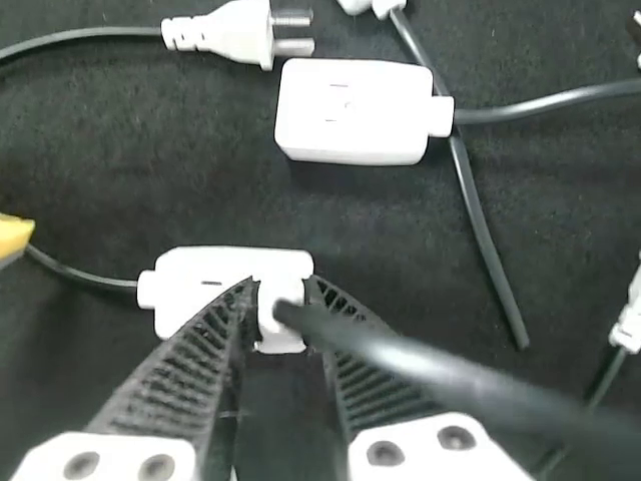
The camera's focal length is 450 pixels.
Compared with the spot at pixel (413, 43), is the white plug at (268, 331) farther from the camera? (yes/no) No
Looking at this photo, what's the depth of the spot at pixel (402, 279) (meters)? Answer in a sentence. The range from the camera to the spot at pixel (402, 279) is 0.159 meters.
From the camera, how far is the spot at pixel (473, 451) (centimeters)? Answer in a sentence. Looking through the camera, the spot at pixel (473, 451) is about 7.4 centimeters away.
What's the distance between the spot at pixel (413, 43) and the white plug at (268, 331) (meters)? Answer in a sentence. A straight line from the spot at pixel (413, 43) to the white plug at (268, 331) would be 0.114 meters long.
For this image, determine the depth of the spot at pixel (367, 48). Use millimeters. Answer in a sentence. The spot at pixel (367, 48) is at a depth of 169 millimeters.
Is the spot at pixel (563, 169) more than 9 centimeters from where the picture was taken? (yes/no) Yes
